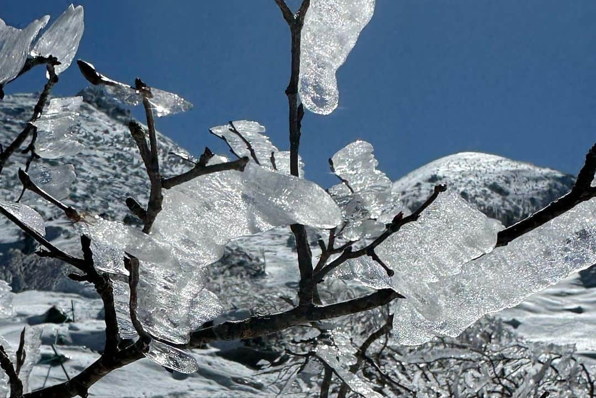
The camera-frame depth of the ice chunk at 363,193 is 21 inches.
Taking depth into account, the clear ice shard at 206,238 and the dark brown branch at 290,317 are 4 inches apart.
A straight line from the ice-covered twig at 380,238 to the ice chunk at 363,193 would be 4 inches long.
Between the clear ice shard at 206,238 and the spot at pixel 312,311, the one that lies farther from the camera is the spot at pixel 312,311.
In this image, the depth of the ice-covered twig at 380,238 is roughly 17 inches.
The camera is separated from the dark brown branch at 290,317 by 18 inches.
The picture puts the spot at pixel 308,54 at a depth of 19 inches.
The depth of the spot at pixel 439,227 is 17 inches.
